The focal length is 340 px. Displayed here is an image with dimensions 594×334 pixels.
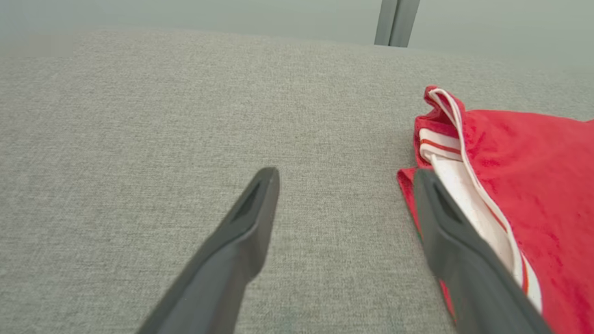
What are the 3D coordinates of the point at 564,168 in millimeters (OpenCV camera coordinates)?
(161, 1, 181)

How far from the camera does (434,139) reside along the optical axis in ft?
0.638

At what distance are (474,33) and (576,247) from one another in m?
0.647

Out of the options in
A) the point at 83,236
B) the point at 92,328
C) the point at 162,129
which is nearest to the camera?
the point at 92,328

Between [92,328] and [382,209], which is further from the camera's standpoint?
[382,209]

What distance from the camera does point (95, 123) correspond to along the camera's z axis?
0.245 metres

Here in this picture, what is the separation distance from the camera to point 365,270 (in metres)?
0.170

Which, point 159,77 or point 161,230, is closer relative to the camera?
point 161,230

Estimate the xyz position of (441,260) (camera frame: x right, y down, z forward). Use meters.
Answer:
(0.036, 0.023, 0.079)

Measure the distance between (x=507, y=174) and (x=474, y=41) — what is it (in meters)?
0.618

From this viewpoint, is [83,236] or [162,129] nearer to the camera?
[83,236]

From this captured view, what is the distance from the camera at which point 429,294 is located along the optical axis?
0.527ft

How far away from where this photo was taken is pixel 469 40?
0.668 metres

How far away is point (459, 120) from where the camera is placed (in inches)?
7.24

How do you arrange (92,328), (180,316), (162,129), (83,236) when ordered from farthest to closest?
(162,129), (83,236), (92,328), (180,316)

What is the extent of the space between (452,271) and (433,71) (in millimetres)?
306

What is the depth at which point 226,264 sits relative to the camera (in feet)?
0.245

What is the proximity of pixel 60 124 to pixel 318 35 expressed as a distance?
528mm

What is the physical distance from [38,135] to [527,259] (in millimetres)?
302

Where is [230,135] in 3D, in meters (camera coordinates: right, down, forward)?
(-0.045, -0.022, 0.238)

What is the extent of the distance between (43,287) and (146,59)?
223 mm

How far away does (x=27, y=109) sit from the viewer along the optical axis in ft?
0.848

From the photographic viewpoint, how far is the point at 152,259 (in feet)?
0.563
